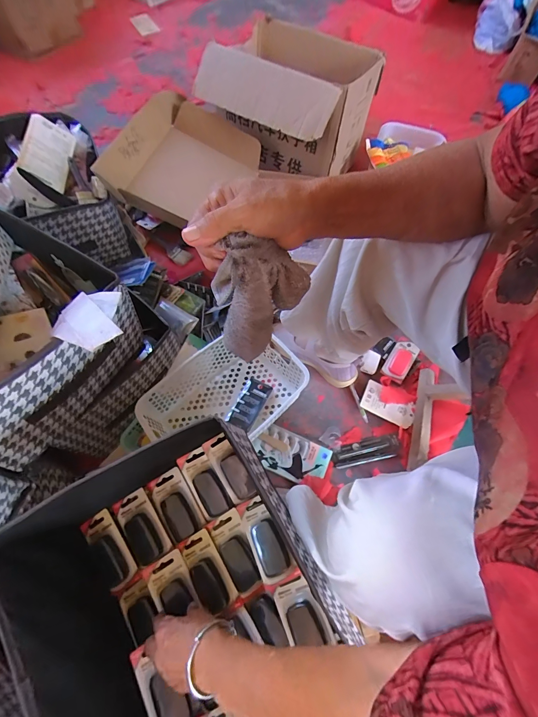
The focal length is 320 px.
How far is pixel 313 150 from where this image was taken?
0.868 metres

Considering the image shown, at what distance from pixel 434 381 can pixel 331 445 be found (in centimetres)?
29.1

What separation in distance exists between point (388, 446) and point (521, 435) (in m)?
0.538

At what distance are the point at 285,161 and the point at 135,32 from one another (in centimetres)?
101.6

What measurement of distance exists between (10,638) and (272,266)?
0.441 metres

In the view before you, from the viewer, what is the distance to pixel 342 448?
693mm

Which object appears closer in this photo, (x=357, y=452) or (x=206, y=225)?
(x=206, y=225)

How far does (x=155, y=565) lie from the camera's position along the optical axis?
443 millimetres

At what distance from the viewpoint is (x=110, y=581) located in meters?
0.449

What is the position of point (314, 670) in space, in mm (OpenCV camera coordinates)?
(34, 234, 237)

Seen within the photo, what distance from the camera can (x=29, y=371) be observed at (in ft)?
1.247

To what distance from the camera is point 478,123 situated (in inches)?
46.47

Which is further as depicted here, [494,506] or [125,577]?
[125,577]

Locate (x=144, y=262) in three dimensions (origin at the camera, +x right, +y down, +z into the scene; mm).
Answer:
(-281, -217, 713)

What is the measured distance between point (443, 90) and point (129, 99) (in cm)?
128.8

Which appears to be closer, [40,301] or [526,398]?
[526,398]

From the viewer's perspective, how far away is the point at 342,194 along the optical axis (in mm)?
276

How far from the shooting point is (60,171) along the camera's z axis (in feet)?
2.454

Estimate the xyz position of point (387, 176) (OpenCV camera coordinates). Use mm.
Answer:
(108, -164, 286)

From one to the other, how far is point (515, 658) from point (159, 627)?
0.368 meters

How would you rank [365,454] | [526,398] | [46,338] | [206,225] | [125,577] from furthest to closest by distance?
[365,454], [46,338], [125,577], [206,225], [526,398]

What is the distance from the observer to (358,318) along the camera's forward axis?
432 millimetres

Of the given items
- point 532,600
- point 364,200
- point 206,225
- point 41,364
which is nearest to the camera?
point 532,600
